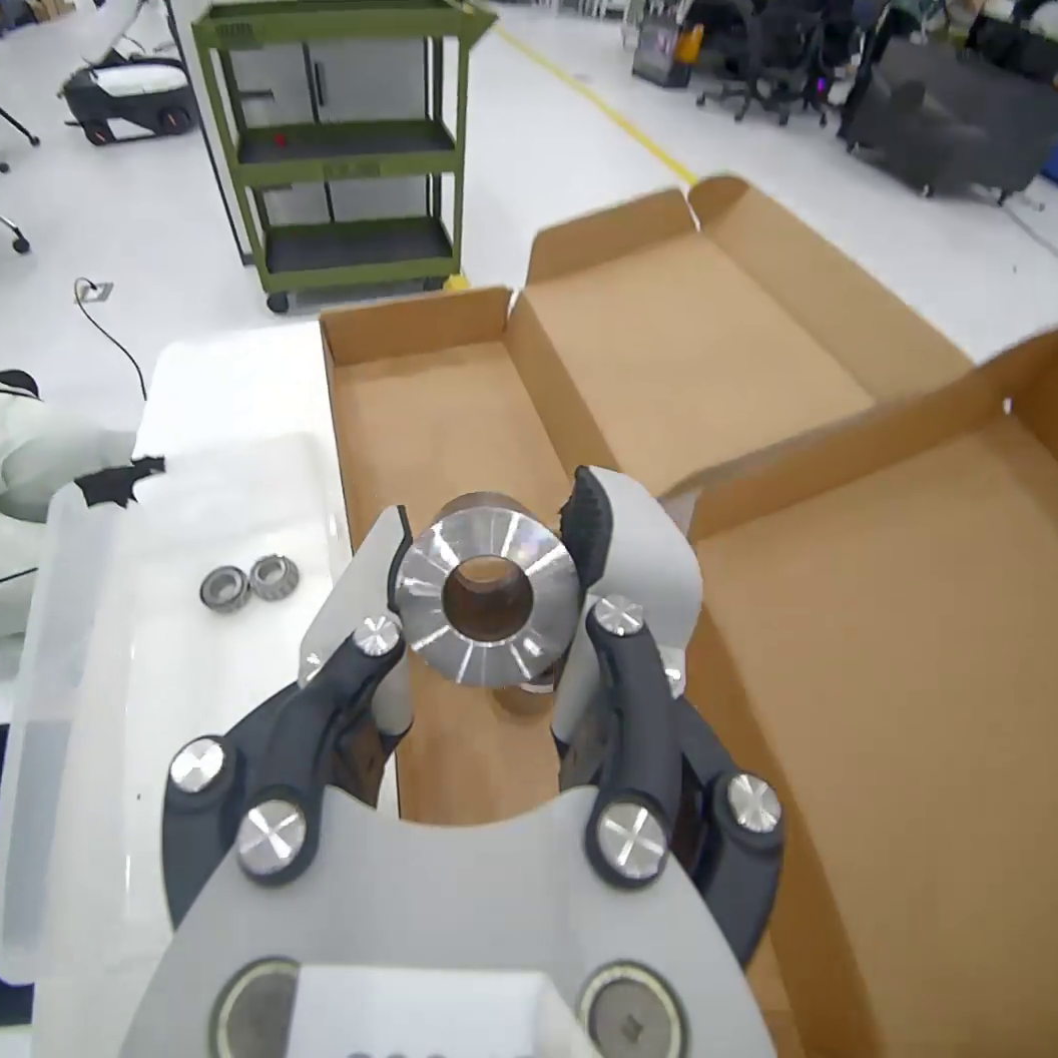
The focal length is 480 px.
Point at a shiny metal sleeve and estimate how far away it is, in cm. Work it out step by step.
Position in the image: (530, 563)
Endpoints: (479, 687), (493, 503)
Size in pixels = √((493 − 479)² + (687 − 503)²) = 185 px
True size ≈ 4.1 cm
Distance from the camera = focal length × true size ÷ size in pixels = 480 × 4.1 ÷ 185 = 10.6 cm
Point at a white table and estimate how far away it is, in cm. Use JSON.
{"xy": [230, 383], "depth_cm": 54.0}
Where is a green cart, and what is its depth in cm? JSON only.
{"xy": [351, 149], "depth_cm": 130.4}
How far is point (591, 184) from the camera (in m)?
2.169
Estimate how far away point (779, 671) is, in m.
0.267
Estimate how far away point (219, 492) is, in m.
0.384
